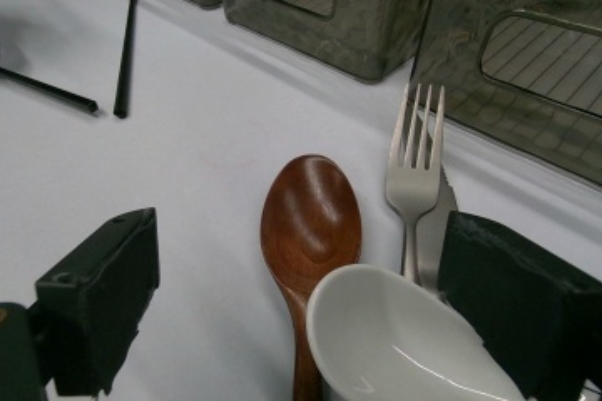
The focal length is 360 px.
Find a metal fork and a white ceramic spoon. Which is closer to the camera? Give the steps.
Metal fork: at (413, 166), depth ≈ 17.5 cm
White ceramic spoon: at (397, 346), depth ≈ 11.1 cm
Comparison: 11.1 < 17.5
Closer: white ceramic spoon
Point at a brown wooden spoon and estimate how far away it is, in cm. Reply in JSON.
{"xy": [310, 221], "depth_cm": 14.6}
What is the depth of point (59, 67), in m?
0.270
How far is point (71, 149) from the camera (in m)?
0.208
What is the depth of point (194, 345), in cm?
13.2
